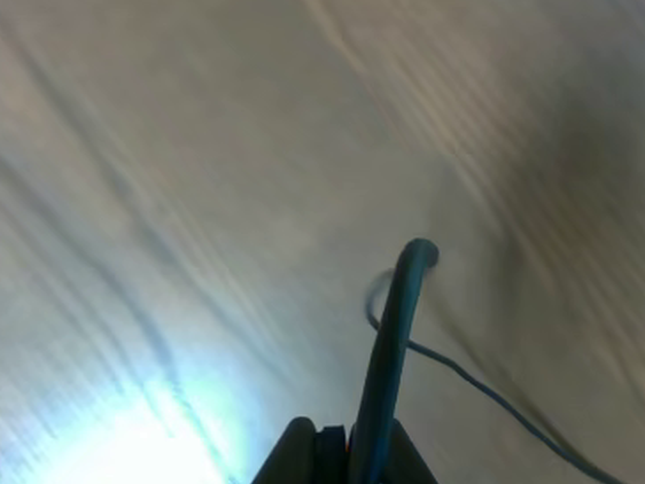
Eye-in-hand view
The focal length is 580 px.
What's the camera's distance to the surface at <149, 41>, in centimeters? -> Estimated at 43.2 centimeters.
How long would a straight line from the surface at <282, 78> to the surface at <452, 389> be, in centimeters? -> It comes to 25.5 centimeters.
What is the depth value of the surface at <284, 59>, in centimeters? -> That's 43.1 centimeters.
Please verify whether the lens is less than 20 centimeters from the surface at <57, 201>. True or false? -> false
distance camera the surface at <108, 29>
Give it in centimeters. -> It's roughly 43.3 centimeters from the lens.
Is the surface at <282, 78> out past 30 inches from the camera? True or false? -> false
